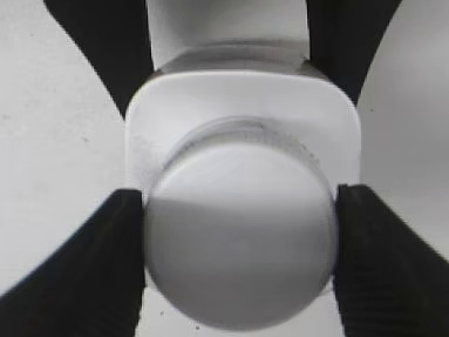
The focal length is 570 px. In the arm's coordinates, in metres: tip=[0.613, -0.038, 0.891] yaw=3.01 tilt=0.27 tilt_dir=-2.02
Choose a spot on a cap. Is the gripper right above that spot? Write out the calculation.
Cap: at (238, 202)
Where the gripper would land: (241, 230)
Error right in the image ≈ -0.003 m
Error up in the image ≈ 0.013 m
Image right, in the arm's axes = (cos(yaw), sin(yaw)) = (cos(3.01), sin(3.01)) = (-0.991, 0.131)
Image up, in the arm's axes = (-sin(yaw), cos(yaw)) = (-0.131, -0.991)
Move = error right × image right + error up × image up = -0.003 × (-0.991, 0.131) + 0.013 × (-0.131, -0.991) = (0.001, -0.013) m
Target = tip + move = (0.613, -0.038) + (0.001, -0.013) = (0.614, -0.051) m
Length of the move = √(0.001² + (-0.013)²) = 0.013 m
Lined up (within 0.02 m)? 0.013 < 0.02, so yes
